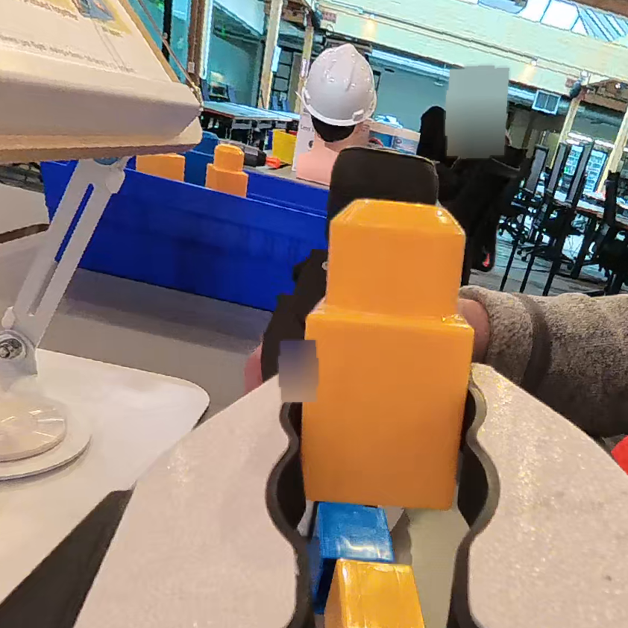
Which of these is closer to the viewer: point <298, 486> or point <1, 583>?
point <298, 486>
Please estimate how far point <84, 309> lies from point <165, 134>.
225 mm
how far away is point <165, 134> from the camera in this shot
350 mm
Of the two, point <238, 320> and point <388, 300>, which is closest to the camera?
point <388, 300>
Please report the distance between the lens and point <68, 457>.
305 mm
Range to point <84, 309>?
525 mm
